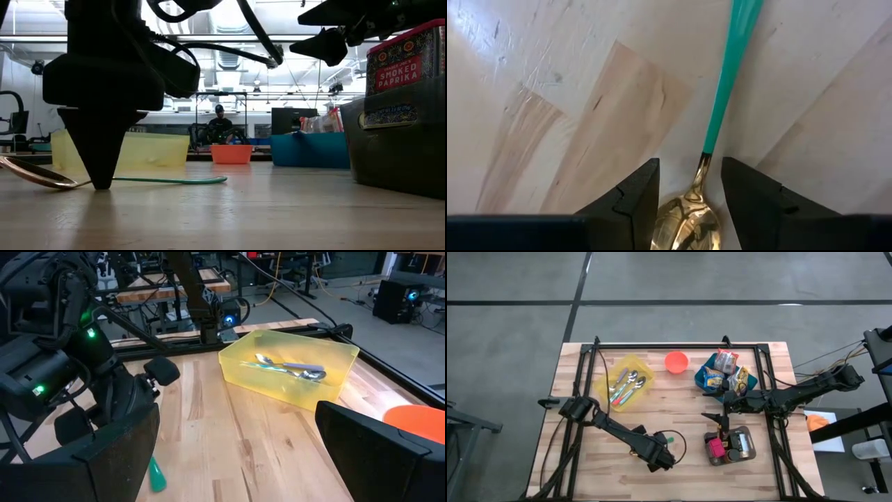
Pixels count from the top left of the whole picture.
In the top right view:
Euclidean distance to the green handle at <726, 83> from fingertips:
0.043 m
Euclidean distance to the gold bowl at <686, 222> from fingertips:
0.029 m
